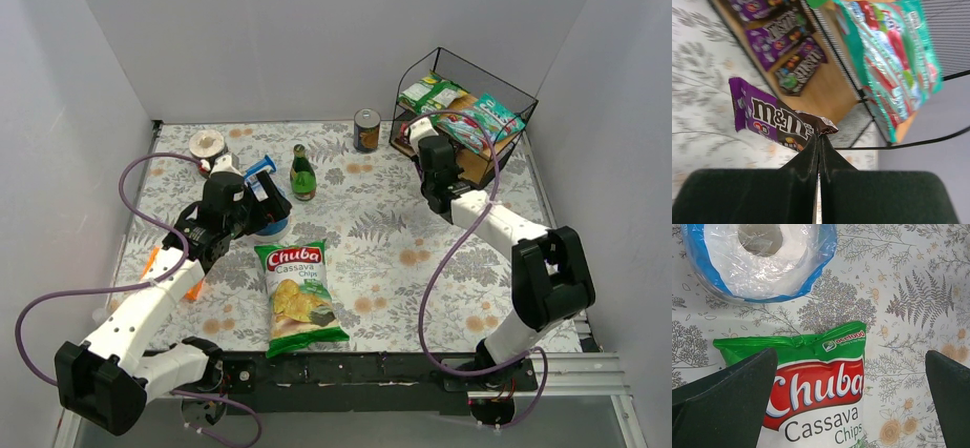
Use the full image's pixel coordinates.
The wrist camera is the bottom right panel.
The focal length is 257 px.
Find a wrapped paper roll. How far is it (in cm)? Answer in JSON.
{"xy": [756, 234], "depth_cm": 19.2}
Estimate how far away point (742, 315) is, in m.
0.294
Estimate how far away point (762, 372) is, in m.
0.127
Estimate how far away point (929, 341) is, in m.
0.444
